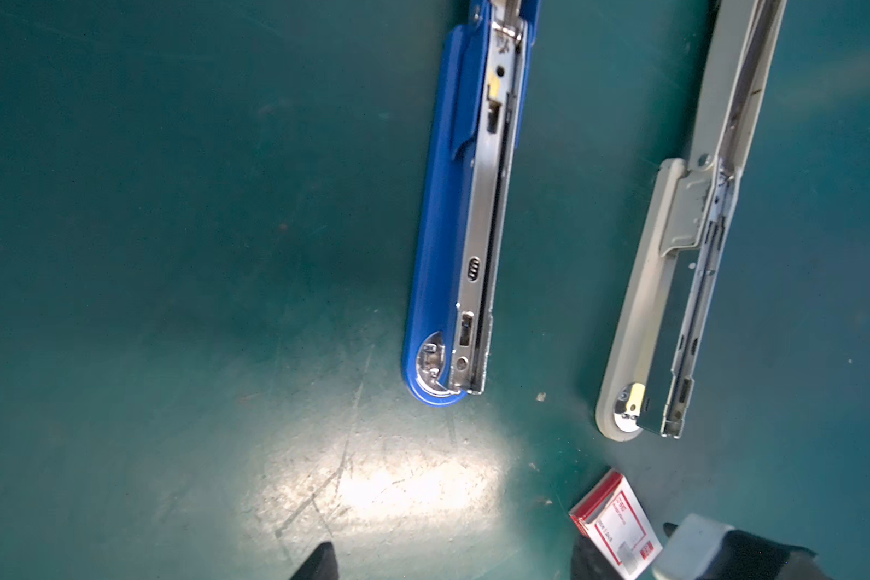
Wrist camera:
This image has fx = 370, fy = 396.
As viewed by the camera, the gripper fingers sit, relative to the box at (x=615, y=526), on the left.
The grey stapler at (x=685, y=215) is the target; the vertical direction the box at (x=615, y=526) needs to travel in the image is up.
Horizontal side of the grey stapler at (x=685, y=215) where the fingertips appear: left
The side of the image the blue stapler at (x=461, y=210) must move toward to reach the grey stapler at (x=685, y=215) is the right.
